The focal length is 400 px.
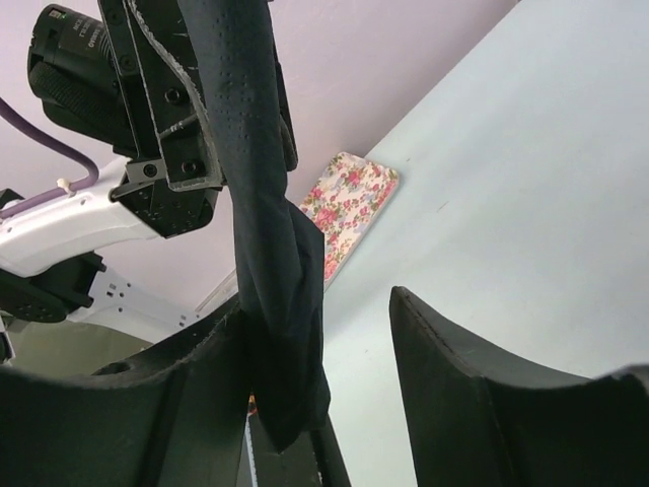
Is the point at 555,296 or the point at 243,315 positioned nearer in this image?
the point at 243,315

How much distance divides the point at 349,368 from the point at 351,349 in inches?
1.15

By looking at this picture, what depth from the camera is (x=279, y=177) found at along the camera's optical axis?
3.94 inches

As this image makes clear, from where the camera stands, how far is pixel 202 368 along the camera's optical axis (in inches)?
3.10

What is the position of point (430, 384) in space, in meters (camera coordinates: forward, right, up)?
(0.089, 0.023, -0.031)

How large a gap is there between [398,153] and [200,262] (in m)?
0.501

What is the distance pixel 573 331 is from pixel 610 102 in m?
0.296

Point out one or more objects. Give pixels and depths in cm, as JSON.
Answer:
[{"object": "roll", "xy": [259, 202], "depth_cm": 9.8}]

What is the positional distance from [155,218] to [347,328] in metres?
0.377

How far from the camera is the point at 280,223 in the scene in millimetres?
102

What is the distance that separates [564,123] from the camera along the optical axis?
0.521 meters

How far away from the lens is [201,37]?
8.9 cm

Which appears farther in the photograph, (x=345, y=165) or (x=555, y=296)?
(x=345, y=165)

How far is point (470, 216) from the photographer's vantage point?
55.9 cm

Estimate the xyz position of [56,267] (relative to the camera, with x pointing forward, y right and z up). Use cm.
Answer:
(42.6, -29.6, -2.3)

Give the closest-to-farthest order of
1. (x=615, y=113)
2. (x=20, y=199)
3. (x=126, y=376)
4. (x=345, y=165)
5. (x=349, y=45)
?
(x=126, y=376), (x=20, y=199), (x=615, y=113), (x=349, y=45), (x=345, y=165)

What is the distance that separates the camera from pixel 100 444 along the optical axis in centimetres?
5.0

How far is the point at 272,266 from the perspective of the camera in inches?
4.08
